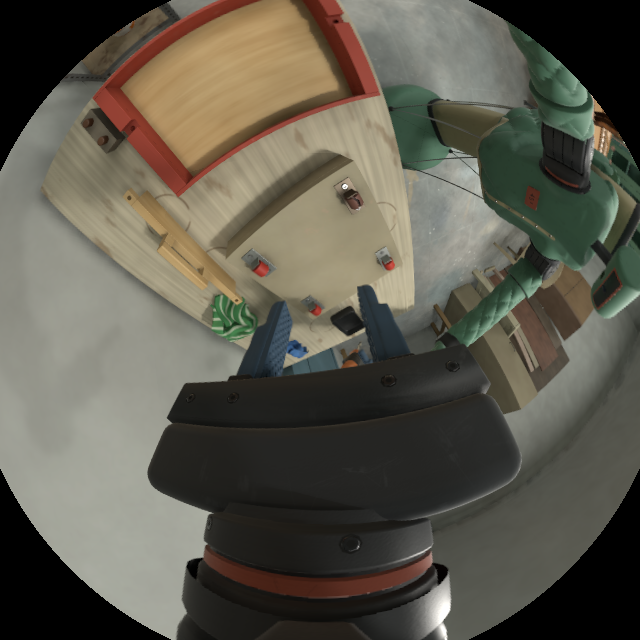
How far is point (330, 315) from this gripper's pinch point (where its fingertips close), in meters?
0.597

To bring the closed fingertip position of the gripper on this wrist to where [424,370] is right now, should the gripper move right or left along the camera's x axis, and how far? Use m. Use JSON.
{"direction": "right", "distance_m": 0.029}

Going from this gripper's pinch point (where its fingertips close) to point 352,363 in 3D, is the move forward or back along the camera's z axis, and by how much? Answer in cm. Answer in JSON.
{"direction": "forward", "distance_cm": 23.8}

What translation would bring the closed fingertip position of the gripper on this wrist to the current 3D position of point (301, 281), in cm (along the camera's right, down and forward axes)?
(-4.5, -7.8, 33.2)

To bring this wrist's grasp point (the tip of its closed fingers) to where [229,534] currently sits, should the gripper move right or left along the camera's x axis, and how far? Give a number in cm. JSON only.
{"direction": "left", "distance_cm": 2.0}

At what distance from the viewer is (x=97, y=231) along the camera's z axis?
0.822 ft

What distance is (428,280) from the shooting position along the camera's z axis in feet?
6.895

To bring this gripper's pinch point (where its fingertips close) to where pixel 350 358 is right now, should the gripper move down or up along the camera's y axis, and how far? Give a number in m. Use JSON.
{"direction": "down", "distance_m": 0.086}

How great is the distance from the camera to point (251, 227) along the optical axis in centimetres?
37.1

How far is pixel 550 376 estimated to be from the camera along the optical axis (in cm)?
155.9

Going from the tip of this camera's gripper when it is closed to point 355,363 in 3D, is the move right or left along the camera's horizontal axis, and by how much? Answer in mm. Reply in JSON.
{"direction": "right", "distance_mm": 65}

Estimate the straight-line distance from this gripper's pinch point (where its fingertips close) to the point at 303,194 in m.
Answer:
0.263

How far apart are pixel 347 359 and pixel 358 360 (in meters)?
0.025

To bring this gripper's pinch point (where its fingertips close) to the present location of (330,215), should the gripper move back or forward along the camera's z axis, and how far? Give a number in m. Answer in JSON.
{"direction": "forward", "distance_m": 0.213}

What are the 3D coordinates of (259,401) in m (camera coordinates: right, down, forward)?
(-0.019, 0.026, 0.061)

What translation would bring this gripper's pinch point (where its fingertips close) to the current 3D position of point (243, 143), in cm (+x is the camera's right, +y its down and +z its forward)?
(-11.7, -25.3, 7.3)

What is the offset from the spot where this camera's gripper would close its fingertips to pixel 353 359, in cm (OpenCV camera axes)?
(6.3, 8.8, 25.5)

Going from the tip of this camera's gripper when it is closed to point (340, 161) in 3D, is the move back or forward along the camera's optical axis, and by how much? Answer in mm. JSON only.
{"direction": "forward", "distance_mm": 153}

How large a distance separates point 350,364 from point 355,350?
8.4 centimetres

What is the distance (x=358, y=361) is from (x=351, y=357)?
17 mm
